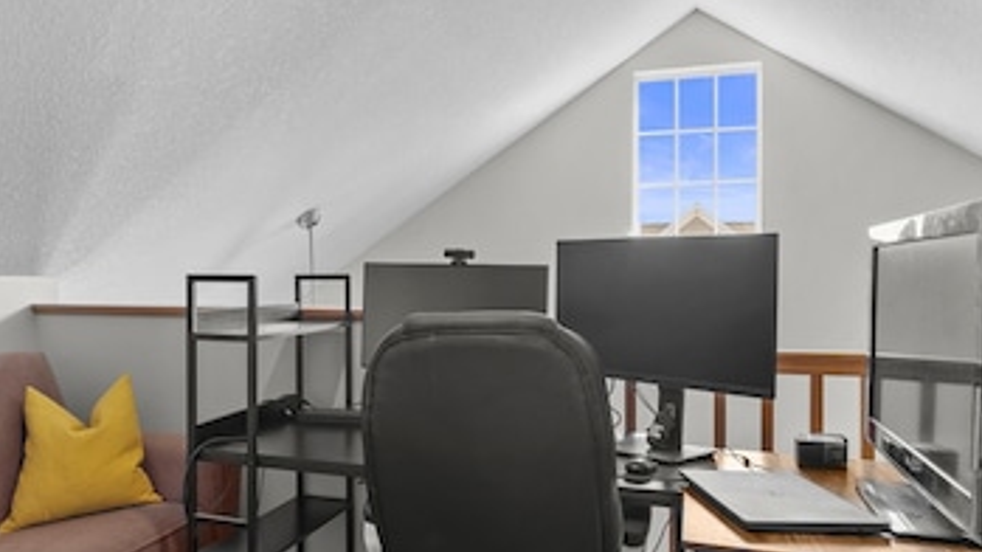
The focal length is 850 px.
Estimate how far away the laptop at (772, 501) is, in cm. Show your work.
Edges: (682, 471), (888, 529)
Actual size: about 41.1 cm
Size in pixels = sqrt((888 - 682)^2 + (529 - 471)^2) = 214 px
Distance = focal length * actual size / size in pixels = 850 * 41.1 / 214 = 163.2 cm
